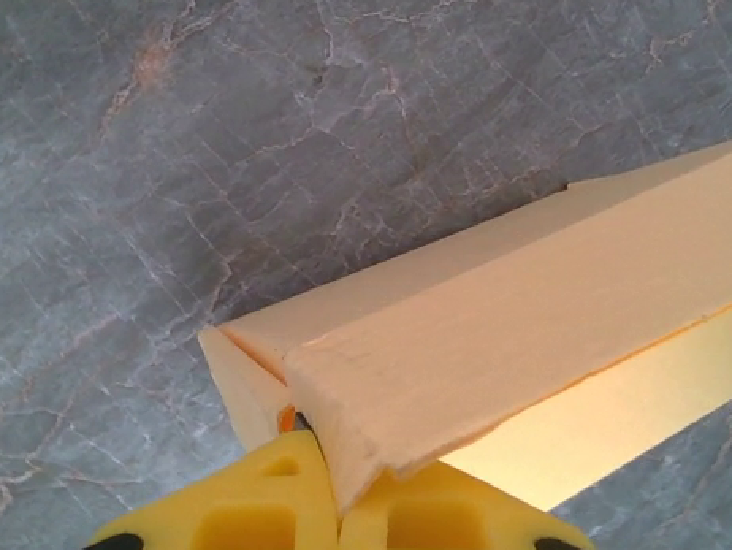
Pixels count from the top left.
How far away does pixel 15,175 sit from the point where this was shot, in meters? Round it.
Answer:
Its depth is about 0.20 meters.
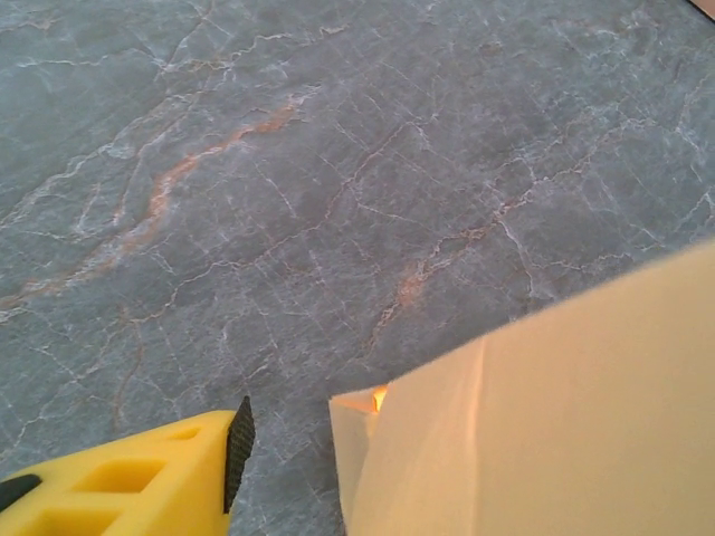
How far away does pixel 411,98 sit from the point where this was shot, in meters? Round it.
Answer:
Its depth is about 0.23 meters.
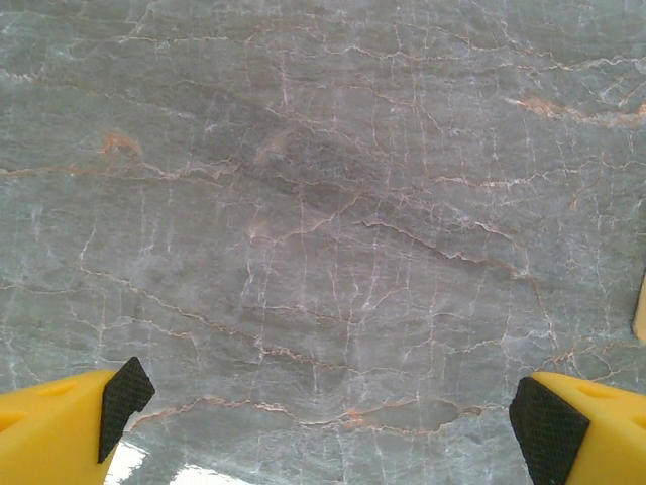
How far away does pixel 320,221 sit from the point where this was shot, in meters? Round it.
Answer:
Its depth is about 0.21 meters.
